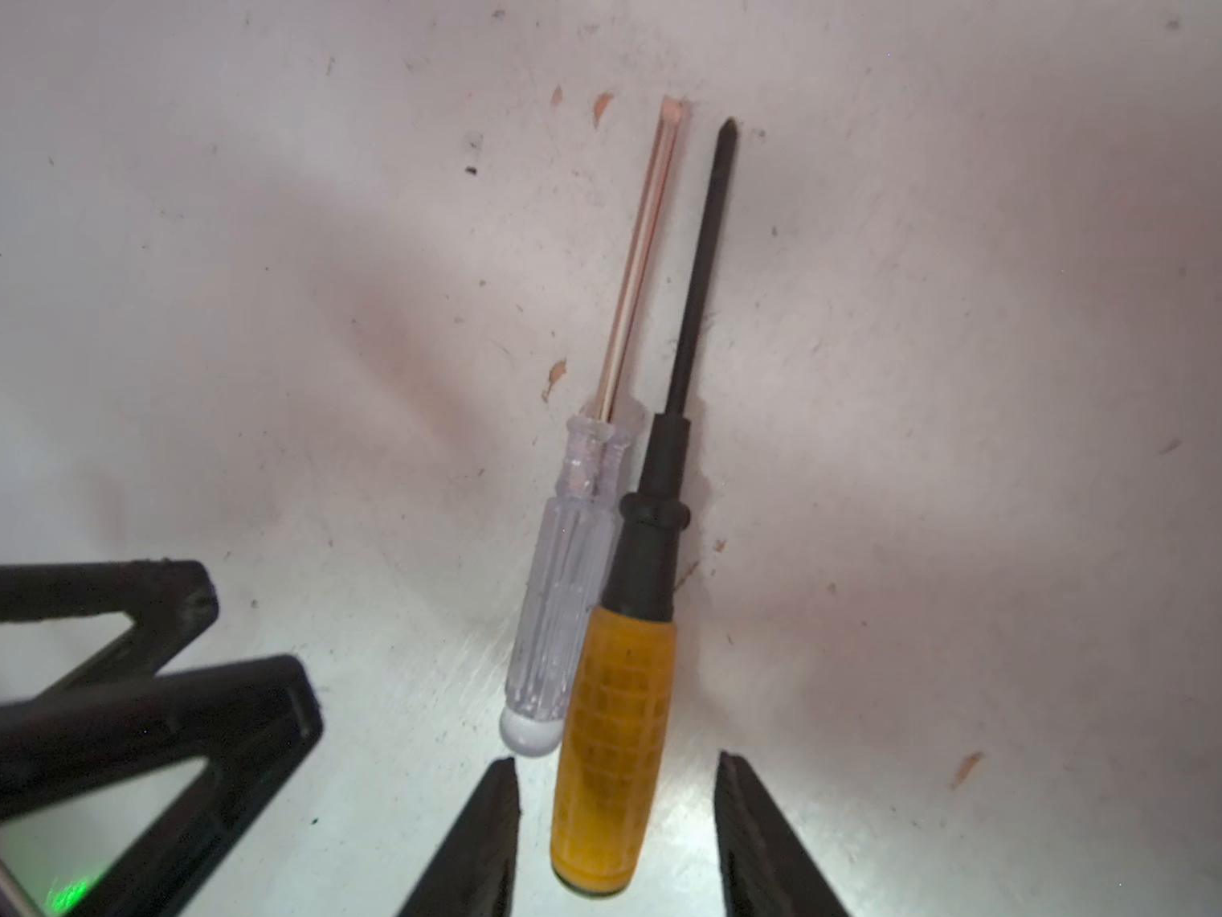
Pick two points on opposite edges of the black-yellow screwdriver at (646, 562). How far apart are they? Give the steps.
True span ≈ 16.1 cm
Edges: (585, 892), (729, 120)
Span in pixels = sqrt((729 - 585)^2 + (892 - 120)^2) = 785 px
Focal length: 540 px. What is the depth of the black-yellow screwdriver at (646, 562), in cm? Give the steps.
Depth = focal length * true span / span in pixels = 540 * 16.1 / 785 = 11.1 cm
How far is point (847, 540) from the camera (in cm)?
11.8
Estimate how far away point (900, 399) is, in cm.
11.6
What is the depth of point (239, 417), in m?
0.162
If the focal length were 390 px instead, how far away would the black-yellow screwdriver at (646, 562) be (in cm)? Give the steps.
Depth = focal length * true span / span in pixels = 390 * 16.1 / 785 = 8.0 cm
